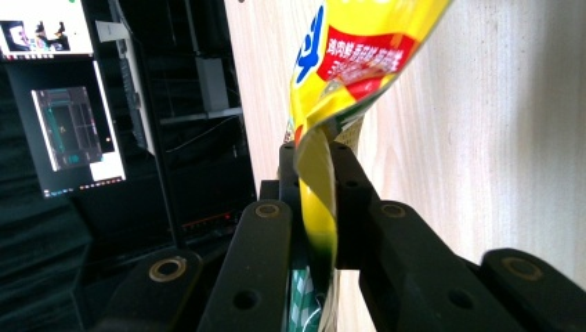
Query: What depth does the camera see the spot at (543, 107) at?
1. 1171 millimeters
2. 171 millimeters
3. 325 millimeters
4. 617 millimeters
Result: 2
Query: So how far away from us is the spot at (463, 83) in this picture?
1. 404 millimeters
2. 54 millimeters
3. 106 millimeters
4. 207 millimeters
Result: 4
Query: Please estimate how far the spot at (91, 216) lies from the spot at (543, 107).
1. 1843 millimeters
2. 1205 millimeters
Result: 1
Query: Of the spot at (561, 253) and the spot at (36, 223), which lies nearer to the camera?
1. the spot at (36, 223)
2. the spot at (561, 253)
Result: 2
